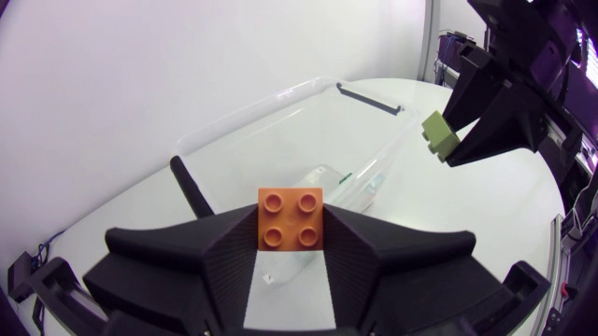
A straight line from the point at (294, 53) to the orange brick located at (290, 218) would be 58.8 cm long.
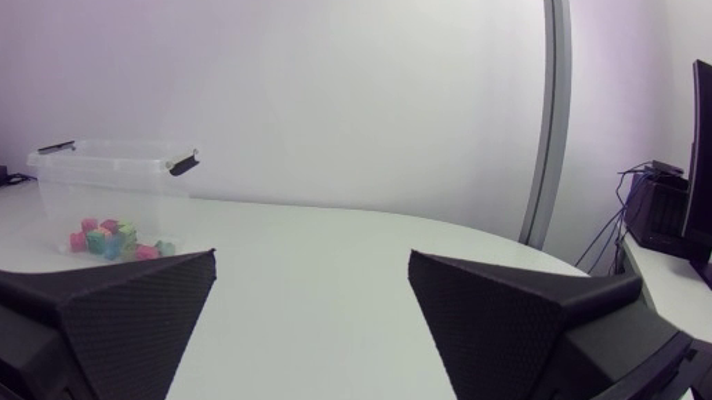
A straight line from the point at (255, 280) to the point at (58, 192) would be 35.2 cm long.
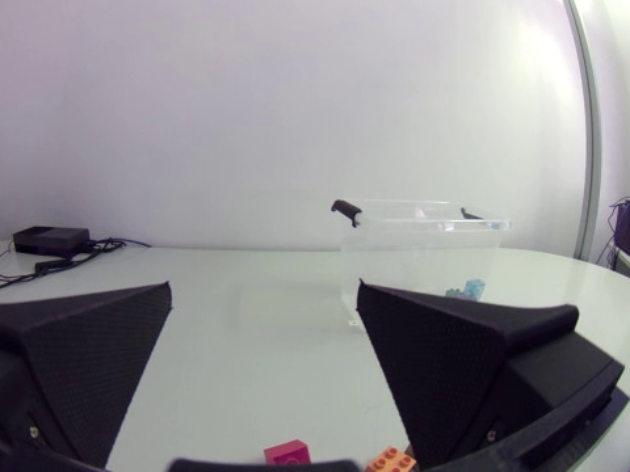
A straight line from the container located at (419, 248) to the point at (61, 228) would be 91.2 cm long.
